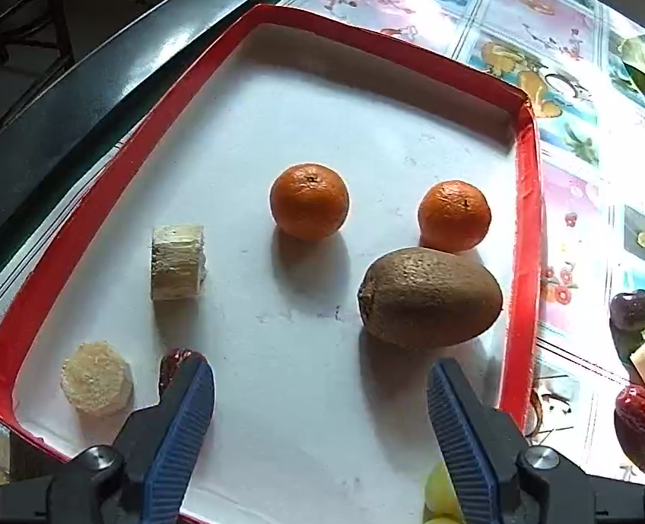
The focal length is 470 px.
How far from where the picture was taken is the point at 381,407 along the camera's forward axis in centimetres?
18.7

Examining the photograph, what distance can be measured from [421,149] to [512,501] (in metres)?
0.227

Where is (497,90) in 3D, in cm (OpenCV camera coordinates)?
(11.6, -11.2, 28.0)

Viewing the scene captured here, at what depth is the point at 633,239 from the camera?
0.873 ft

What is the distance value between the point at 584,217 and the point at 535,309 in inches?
4.64

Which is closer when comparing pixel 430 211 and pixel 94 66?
pixel 430 211

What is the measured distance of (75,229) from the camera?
7.22 inches

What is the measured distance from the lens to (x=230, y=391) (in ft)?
0.594

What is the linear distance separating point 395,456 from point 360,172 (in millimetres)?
148

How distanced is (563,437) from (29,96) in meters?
1.552

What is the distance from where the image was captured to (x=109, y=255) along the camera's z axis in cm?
20.1

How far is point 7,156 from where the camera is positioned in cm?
21.9

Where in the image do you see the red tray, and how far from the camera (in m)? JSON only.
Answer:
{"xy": [529, 217], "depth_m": 0.227}

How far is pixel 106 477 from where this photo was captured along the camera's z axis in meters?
0.071

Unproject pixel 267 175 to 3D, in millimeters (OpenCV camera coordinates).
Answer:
(-29, -45, 241)

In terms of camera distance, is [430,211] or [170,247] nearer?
[170,247]

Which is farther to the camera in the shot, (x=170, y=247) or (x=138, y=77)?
(x=138, y=77)

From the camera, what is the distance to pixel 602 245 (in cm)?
25.8
